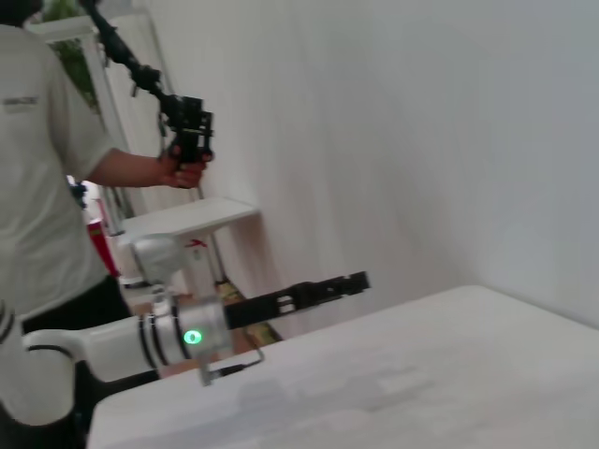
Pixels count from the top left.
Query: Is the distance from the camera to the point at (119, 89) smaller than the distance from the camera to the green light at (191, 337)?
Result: no
